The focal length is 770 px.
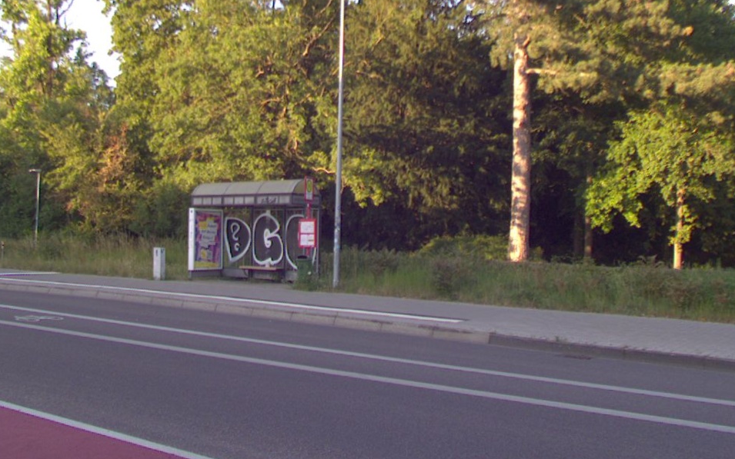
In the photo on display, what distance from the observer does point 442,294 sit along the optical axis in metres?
18.1

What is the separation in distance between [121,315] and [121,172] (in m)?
23.6

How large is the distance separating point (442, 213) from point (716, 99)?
1593cm

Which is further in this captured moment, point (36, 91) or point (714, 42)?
point (36, 91)

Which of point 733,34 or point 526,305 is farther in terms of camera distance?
point 733,34

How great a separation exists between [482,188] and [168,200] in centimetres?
2205

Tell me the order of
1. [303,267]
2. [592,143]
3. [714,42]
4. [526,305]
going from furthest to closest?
1. [592,143]
2. [714,42]
3. [303,267]
4. [526,305]

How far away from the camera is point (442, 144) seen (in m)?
46.1

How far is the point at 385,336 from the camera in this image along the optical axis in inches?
499

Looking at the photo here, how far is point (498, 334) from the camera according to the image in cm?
1240

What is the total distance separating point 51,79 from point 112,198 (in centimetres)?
2215

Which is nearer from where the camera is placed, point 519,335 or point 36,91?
point 519,335

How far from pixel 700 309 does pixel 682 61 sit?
1072 inches

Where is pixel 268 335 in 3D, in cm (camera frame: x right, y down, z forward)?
(-158, 164, 1215)

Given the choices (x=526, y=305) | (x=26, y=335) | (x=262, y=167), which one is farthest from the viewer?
(x=262, y=167)

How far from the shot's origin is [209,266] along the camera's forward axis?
2368cm

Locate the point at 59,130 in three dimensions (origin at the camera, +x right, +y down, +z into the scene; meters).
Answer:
(-16.47, -5.15, 39.41)

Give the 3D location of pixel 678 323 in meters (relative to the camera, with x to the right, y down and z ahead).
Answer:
(5.53, 1.63, 14.65)

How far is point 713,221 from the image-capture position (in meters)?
53.8

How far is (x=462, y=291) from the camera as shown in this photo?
59.6 feet

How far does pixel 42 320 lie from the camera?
43.1 feet

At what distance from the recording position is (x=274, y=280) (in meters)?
22.8

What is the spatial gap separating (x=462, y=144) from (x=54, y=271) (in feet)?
88.9
